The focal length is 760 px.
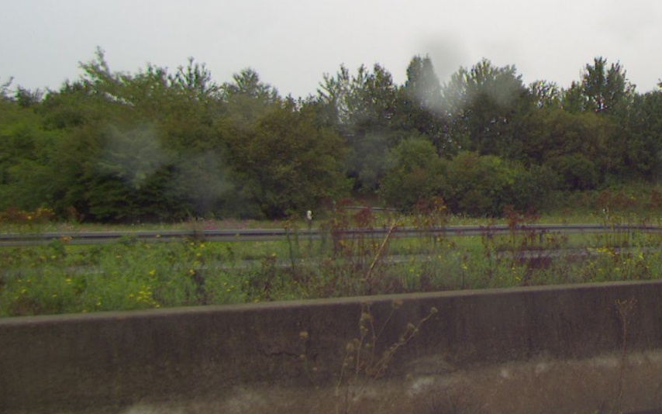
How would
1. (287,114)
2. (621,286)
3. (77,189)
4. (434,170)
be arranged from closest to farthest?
1. (621,286)
2. (77,189)
3. (287,114)
4. (434,170)

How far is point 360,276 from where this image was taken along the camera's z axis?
4.69m

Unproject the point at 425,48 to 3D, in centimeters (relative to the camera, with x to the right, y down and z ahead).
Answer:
(846, -1359, 6722)

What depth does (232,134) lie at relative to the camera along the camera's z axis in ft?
119

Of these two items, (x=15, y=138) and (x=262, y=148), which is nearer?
(x=262, y=148)

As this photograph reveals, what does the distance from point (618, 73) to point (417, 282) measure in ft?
225

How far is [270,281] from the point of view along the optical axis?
5202 mm

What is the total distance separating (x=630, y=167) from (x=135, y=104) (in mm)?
39815

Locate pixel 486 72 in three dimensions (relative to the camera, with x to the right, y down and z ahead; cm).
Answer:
(1303, -1085, 6257)

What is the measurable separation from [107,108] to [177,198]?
29.1 ft

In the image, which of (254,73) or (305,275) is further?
(254,73)

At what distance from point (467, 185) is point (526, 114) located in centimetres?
2545

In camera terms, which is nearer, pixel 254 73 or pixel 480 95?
pixel 480 95

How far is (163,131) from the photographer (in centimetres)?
3472

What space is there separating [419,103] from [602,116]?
51.2 ft

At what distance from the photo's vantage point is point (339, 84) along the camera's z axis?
6803cm

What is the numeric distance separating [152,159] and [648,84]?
44.2 metres

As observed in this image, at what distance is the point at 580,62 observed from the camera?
69894 mm

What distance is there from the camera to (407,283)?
4826 millimetres

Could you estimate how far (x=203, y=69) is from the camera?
75746 millimetres

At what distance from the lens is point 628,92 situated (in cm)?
5999

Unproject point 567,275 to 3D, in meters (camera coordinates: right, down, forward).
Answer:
(1.58, 0.45, 4.95)

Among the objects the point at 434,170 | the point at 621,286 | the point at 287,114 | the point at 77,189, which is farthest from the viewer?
the point at 434,170
